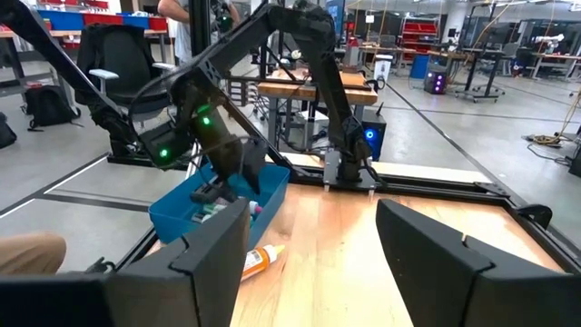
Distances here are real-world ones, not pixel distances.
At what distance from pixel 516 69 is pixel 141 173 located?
6.71 meters

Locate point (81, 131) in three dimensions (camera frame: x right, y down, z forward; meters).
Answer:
(-2.366, -0.350, 3.323)

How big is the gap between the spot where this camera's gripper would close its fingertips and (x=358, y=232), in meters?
0.50

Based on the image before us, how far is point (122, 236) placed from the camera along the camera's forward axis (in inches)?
69.90

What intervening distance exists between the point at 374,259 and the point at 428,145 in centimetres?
330.5

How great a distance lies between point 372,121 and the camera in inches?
98.85

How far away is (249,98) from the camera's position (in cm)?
212.0

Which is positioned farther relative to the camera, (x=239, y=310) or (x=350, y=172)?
(x=350, y=172)

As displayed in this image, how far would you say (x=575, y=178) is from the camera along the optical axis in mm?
2872

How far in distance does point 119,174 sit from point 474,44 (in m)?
5.62

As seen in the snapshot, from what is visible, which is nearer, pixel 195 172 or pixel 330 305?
pixel 330 305

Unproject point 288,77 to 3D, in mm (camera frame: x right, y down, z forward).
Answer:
(-8, -619, 2165)

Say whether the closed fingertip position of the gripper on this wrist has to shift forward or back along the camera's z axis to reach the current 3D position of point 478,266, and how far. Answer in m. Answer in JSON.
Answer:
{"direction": "back", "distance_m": 0.049}

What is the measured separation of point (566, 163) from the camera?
317.5 cm

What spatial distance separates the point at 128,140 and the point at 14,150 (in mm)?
2997

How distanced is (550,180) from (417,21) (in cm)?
362.0

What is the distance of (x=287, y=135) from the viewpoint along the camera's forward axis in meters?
3.15

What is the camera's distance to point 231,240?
0.08m

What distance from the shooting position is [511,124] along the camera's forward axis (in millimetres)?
4332

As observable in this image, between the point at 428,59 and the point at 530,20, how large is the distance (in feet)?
5.31

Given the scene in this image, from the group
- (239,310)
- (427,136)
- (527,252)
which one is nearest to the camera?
(239,310)

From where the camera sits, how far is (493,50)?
493.9 centimetres

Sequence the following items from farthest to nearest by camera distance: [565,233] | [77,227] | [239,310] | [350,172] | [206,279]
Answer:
[565,233] > [77,227] > [350,172] > [239,310] > [206,279]

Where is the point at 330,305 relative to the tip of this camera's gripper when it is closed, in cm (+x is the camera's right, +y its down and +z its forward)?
(4.9, 18.6, 31.0)

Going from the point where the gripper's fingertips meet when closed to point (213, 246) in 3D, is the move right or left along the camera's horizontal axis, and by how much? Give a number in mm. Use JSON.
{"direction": "left", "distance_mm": 28}

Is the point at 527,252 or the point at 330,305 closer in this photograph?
the point at 330,305

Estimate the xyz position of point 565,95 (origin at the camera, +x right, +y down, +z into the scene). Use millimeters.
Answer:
(4980, -1193, 5276)
